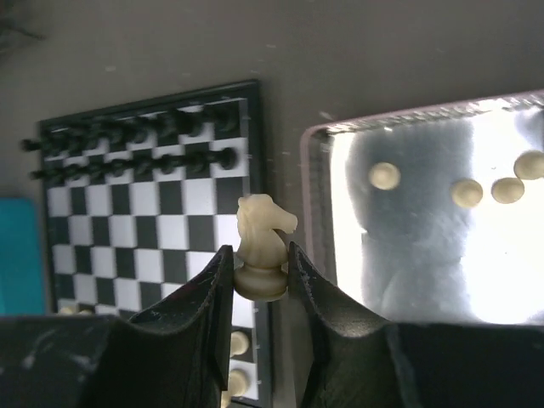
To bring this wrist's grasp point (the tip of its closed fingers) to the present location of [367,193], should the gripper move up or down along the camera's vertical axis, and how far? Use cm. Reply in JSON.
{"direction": "up", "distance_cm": 3.1}

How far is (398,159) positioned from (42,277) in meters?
0.498

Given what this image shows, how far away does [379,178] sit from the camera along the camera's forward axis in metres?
0.269

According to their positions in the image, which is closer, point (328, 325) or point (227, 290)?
point (328, 325)

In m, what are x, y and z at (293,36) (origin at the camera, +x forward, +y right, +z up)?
(0.302, 0.020, 0.155)

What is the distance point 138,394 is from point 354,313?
0.052m

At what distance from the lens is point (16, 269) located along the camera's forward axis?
1.458 ft

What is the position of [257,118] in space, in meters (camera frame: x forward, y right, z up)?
(0.299, -0.013, 0.079)

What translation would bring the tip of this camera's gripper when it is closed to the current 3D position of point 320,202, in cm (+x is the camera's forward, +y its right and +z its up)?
(15.0, 4.8, 2.4)

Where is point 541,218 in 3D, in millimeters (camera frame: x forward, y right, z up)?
(234, 191, -9)

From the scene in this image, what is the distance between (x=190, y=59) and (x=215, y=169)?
0.414 feet

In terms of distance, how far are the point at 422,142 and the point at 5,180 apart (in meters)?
0.565

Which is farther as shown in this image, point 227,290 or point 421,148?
point 421,148

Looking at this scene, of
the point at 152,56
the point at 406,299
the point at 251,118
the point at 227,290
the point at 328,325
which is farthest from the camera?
the point at 152,56

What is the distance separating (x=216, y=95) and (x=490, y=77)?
226mm

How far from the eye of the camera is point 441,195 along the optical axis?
0.259 meters

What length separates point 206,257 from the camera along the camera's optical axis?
32.9 centimetres

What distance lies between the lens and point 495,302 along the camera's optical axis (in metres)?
0.249

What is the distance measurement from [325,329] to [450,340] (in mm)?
33

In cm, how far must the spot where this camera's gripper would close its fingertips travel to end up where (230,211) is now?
17.0

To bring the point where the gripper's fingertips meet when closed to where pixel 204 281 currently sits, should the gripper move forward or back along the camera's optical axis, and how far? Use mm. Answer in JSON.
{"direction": "back", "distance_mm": 49}

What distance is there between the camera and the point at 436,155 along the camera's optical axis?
0.846 feet

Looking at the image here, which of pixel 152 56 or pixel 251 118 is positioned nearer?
pixel 251 118

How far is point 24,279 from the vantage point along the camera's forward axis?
45.2cm

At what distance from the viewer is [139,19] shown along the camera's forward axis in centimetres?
37.1

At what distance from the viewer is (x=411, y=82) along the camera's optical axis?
265 mm

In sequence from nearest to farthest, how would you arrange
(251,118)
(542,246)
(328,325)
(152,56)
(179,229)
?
1. (328,325)
2. (542,246)
3. (251,118)
4. (179,229)
5. (152,56)
